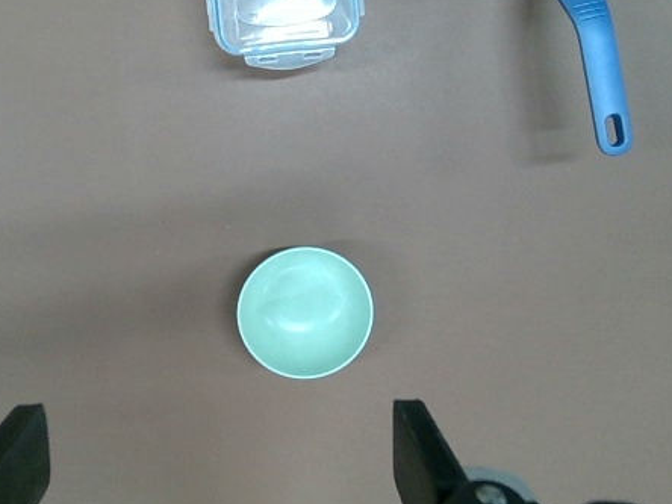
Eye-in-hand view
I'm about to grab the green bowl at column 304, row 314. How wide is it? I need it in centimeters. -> 13.8 cm
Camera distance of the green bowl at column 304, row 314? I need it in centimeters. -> 62.4 cm
